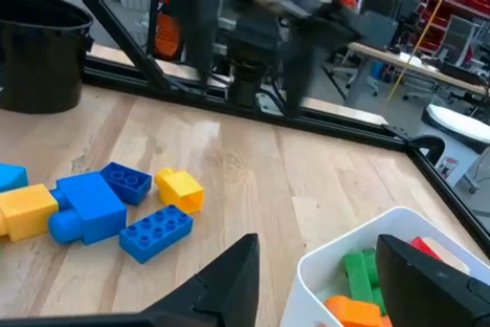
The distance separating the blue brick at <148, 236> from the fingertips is 0.248 metres.
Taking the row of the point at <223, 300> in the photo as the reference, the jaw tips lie above it.
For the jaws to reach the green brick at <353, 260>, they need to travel 0.050 metres right, 0.120 metres down and 0.184 metres forward.
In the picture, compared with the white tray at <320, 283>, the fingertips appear higher.
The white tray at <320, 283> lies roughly 0.237 metres from the fingertips.
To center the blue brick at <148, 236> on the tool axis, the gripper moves 0.141 metres left and 0.094 metres down.
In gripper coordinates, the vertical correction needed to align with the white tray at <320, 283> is 0.147 metres down.
